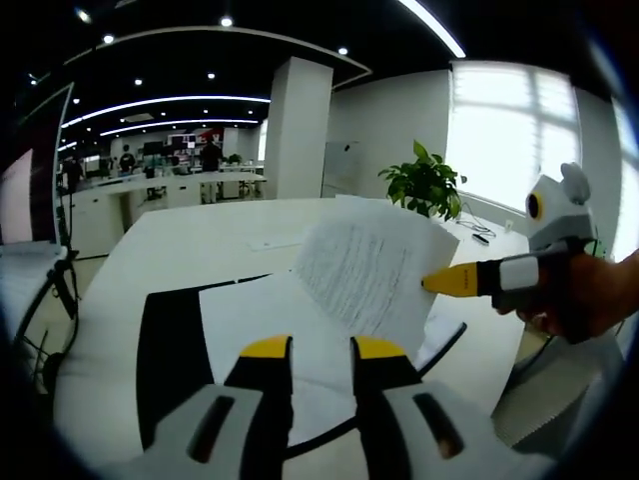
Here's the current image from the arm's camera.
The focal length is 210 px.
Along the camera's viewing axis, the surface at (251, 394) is 0.051 metres out.
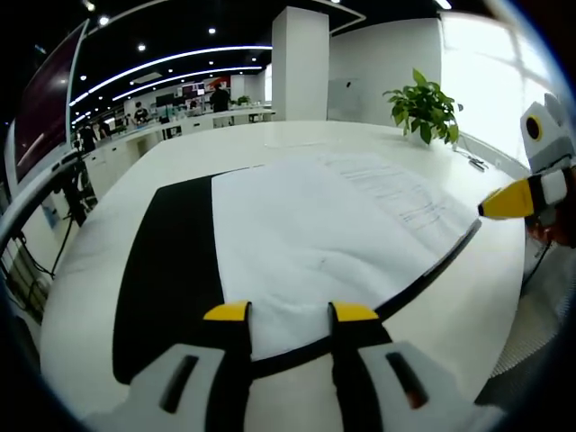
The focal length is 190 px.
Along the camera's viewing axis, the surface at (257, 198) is 0.238 metres out.
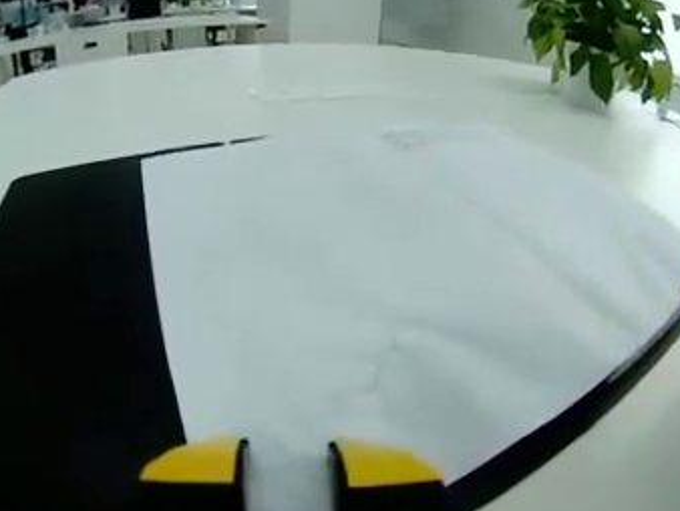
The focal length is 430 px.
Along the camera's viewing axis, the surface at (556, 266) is 0.207 metres out.
